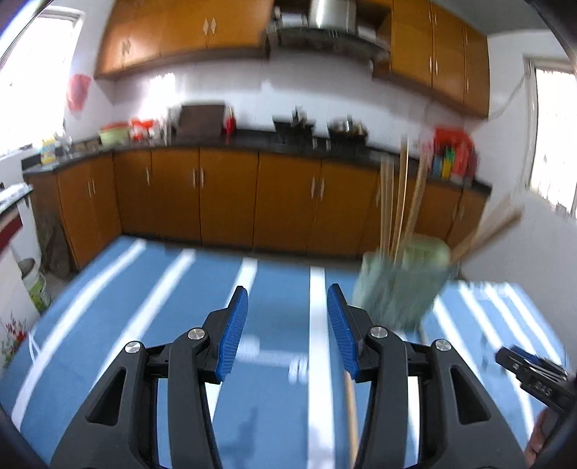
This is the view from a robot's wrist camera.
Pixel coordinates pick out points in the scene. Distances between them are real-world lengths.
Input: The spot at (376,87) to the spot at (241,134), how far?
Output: around 1.222 meters
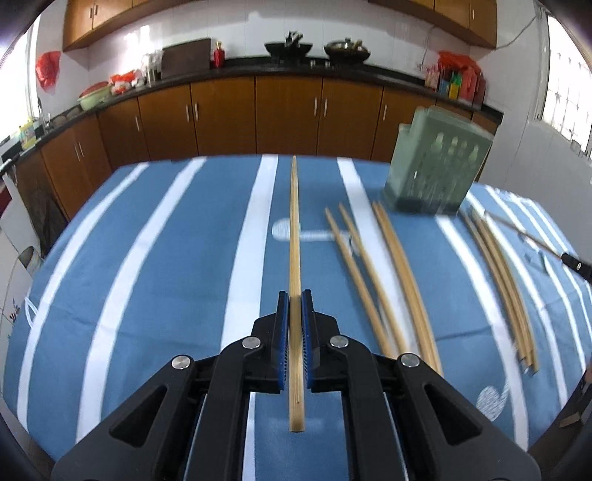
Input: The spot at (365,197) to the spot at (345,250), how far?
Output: around 0.114 meters
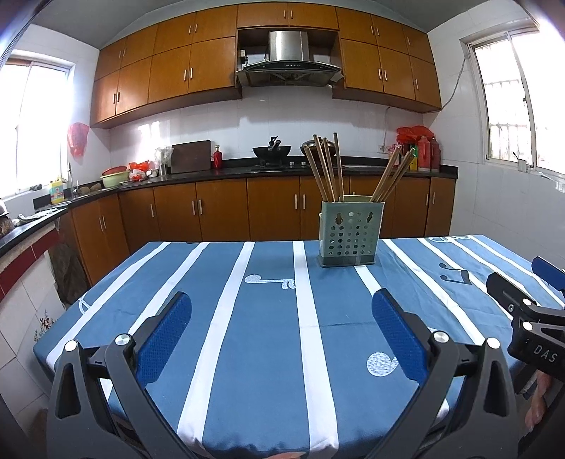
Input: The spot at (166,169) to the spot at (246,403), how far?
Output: around 2.150 meters
